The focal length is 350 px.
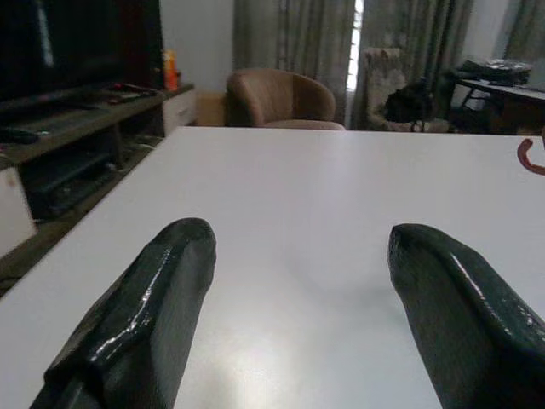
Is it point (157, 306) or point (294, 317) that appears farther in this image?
point (294, 317)

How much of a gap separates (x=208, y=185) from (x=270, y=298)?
0.24 metres

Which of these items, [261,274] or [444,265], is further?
[261,274]

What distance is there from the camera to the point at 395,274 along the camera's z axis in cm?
10.0

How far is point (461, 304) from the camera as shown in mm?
67

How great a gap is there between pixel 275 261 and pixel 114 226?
0.588 ft

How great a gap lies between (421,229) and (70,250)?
0.33m

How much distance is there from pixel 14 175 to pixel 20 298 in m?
0.82

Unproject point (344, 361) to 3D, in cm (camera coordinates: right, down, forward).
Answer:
(4.3, 9.8, 21.6)

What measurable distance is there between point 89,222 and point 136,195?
3.07 inches

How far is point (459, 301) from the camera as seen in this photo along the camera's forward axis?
6.7 centimetres

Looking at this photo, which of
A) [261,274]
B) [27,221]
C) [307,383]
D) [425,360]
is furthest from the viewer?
[27,221]

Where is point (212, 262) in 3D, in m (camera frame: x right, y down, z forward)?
(-0.019, 0.017, 0.103)

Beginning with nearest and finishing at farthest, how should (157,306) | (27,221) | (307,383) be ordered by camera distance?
(157,306), (307,383), (27,221)

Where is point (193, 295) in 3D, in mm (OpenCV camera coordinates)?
(-20, 22, 85)

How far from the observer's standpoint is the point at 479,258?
0.08 m

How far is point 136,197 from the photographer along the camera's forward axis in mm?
430

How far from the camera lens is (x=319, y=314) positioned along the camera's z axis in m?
0.25

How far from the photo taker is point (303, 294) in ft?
0.90

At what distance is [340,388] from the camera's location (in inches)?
7.87

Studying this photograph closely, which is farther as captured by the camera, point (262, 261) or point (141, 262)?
point (262, 261)

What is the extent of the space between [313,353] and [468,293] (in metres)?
0.17

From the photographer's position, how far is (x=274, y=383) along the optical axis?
7.97 inches
